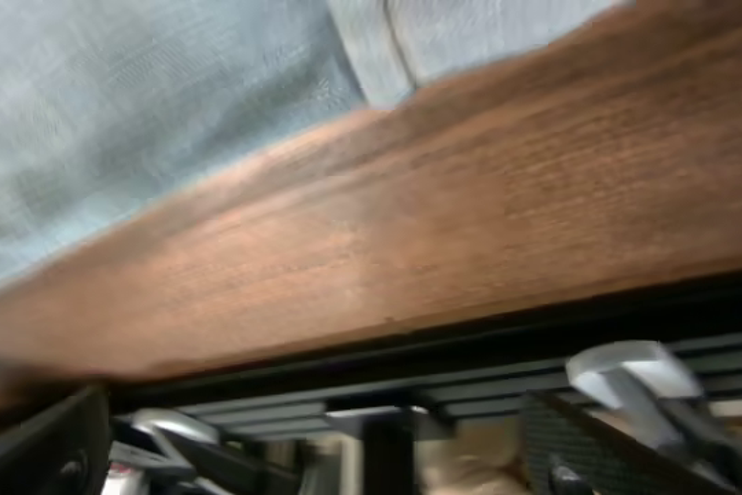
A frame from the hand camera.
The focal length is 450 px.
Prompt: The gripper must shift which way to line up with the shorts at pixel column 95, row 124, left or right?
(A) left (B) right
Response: A

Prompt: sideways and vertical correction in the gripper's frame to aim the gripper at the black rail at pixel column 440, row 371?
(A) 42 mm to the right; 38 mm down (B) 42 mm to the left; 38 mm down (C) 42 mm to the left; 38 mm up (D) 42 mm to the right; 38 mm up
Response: A

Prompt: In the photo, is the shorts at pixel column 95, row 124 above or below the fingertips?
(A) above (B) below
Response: A

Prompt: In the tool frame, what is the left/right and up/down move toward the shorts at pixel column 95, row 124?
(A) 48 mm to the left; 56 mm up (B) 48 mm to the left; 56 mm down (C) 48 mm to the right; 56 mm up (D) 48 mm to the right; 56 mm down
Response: A

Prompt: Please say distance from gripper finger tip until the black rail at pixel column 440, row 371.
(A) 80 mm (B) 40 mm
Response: A

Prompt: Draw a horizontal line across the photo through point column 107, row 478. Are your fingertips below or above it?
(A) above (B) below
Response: A

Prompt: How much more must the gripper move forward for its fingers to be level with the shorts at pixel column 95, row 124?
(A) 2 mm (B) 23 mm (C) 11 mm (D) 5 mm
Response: B

